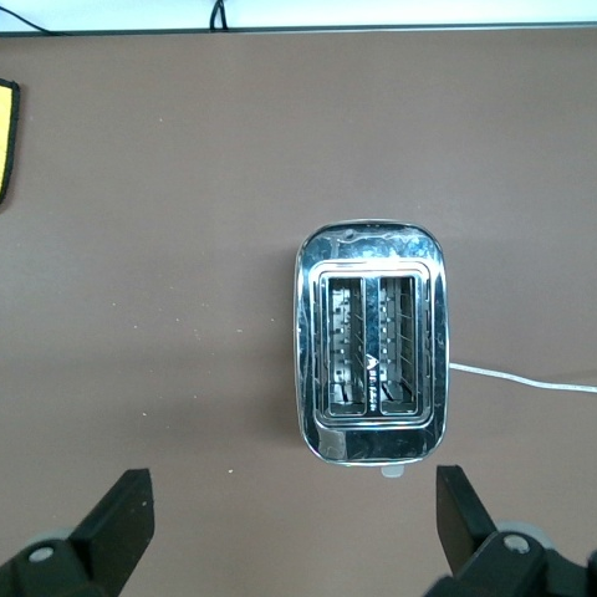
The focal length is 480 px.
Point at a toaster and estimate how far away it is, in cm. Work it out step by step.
Position in the image: (371, 343)
Edge pixels: (369, 222), (374, 465)
Size in pixels = sqrt((374 - 369)^2 + (465 - 222)^2) = 243 px
Actual size: about 24.4 cm
Distance = focal length * actual size / size in pixels = 480 * 24.4 / 243 = 48.2 cm
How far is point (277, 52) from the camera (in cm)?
65.0
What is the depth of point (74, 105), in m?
0.650
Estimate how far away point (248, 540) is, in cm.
66.5
